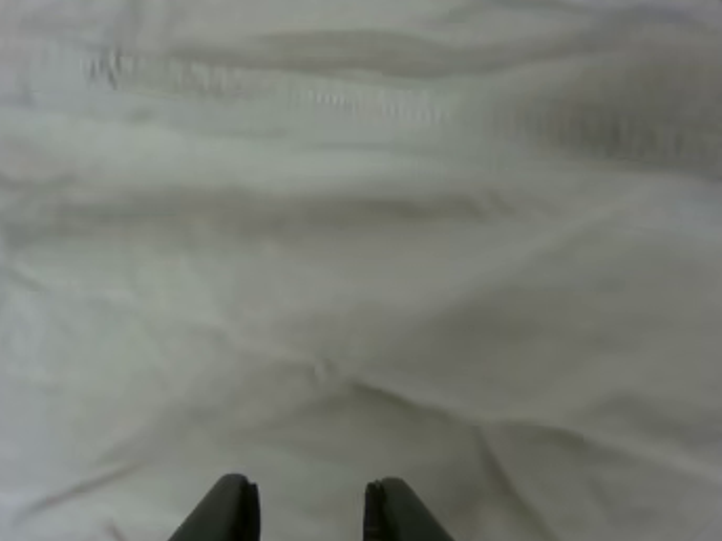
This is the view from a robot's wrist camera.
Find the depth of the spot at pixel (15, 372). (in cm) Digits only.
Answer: 27.4
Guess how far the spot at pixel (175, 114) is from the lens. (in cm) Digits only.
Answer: 24.9
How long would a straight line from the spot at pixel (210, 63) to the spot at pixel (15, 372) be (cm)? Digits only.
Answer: 15.1
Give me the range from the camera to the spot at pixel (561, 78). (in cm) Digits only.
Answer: 21.9
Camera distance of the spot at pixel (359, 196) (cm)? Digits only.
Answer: 23.7
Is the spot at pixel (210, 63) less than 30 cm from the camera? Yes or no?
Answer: Yes
